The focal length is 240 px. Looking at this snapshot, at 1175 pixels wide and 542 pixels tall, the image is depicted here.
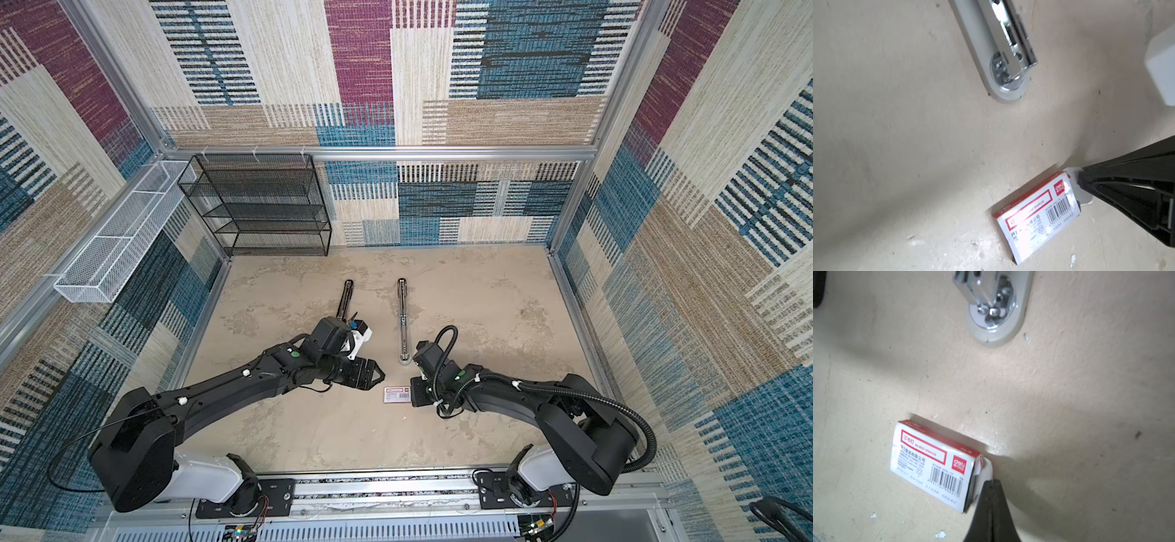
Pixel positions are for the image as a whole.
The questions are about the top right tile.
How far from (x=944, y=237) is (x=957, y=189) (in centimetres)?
3.1

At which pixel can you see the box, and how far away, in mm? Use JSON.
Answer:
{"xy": [1038, 218], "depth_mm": 184}

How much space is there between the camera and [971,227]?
0.17 meters

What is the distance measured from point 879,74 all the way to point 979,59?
0.07 meters

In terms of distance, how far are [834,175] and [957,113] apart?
0.266ft

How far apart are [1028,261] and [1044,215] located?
38mm

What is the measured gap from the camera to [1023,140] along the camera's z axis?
19.3cm

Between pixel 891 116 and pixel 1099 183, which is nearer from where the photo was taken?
pixel 891 116

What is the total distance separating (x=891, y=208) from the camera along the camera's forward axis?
0.15m

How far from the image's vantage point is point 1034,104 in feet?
0.65

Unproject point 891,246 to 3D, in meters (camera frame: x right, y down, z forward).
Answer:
(-0.064, 0.066, 0.152)

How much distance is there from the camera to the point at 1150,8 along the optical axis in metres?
0.27

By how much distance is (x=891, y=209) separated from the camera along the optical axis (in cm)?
15.4

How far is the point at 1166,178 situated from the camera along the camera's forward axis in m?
0.13

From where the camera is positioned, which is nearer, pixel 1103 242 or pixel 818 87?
pixel 818 87

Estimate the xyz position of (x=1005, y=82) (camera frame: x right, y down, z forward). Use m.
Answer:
(0.009, -0.036, 0.181)

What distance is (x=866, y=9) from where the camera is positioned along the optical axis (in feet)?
0.53
